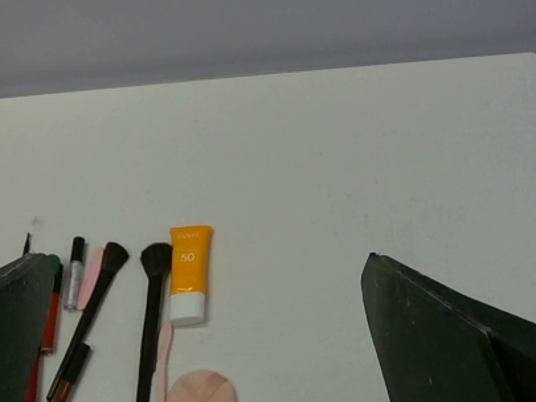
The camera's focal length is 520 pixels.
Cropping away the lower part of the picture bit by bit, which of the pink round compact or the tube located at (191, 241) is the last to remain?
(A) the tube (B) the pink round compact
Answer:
(A)
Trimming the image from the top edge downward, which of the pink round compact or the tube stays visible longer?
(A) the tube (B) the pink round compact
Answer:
(B)
